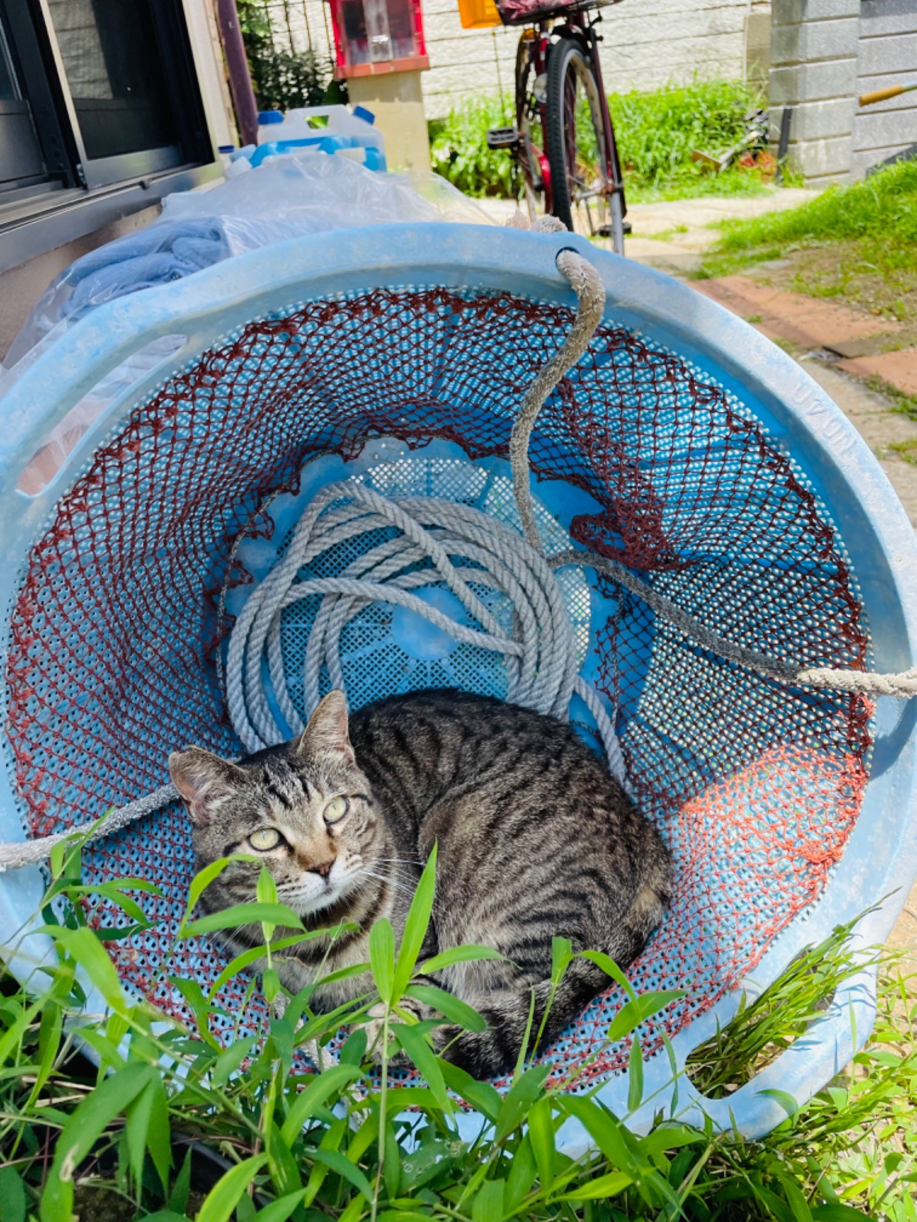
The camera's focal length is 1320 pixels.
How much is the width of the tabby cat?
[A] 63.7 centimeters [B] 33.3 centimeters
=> [B] 33.3 centimeters
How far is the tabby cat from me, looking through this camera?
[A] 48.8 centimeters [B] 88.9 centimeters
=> [B] 88.9 centimeters
